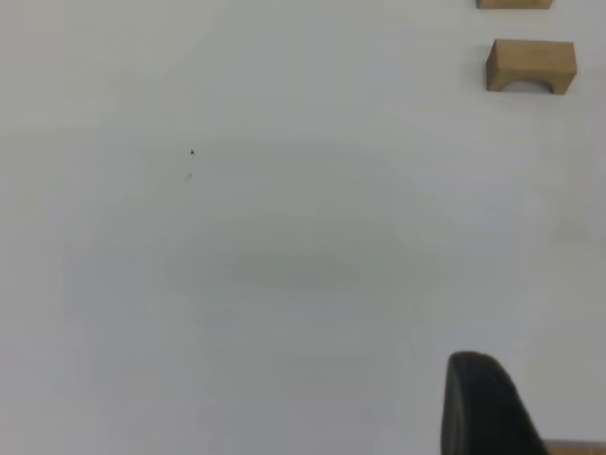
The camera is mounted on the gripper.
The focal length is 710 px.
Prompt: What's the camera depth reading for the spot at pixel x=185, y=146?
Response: 553 millimeters

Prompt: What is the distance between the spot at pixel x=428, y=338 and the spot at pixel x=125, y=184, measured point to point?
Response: 249 millimeters

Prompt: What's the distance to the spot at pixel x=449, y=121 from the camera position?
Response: 561 millimeters

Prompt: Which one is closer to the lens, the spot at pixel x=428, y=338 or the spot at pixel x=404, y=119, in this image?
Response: The spot at pixel x=428, y=338

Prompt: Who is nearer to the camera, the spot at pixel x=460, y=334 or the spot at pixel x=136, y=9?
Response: The spot at pixel x=460, y=334

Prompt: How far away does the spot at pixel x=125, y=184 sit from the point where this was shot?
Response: 537 millimeters

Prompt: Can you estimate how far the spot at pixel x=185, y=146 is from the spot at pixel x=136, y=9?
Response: 148 millimeters

